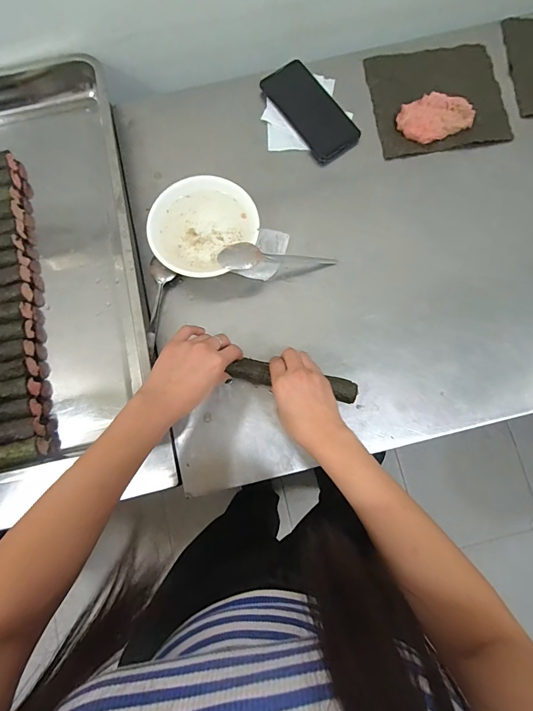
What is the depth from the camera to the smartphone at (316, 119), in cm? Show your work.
Edges: (276, 70), (344, 153)
Real size across the view ≈ 16.2 cm
Size in pixels = √((344 − 276)² + (153 − 70)²) = 107 px
Focal length ≈ 370 px
Depth = focal length × real size / size in pixels = 370 × 16.2 / 107 = 56.0 cm
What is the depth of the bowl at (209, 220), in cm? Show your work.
Edges: (146, 226), (260, 226)
Real size across the view ≈ 15.7 cm
Size in pixels = 260 − 146 = 114 px
Depth = focal length × real size / size in pixels = 370 × 15.7 / 114 = 51.0 cm
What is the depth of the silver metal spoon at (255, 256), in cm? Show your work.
Edges: (219, 264), (334, 259)
Real size across the view ≈ 15.8 cm
Size in pixels = √((334 − 219)² + (264 − 259)²) = 115 px
Depth = focal length × real size / size in pixels = 370 × 15.8 / 115 = 50.8 cm
